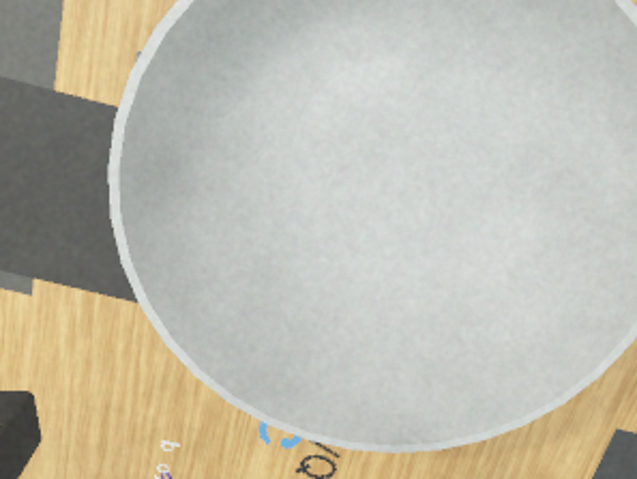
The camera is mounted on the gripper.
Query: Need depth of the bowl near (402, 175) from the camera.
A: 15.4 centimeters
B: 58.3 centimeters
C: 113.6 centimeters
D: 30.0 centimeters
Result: D
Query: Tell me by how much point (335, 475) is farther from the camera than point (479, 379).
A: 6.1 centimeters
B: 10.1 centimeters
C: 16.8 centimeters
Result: A
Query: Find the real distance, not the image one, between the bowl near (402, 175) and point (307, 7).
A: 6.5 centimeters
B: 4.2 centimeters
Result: A
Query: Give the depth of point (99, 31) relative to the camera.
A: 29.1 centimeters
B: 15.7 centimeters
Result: A
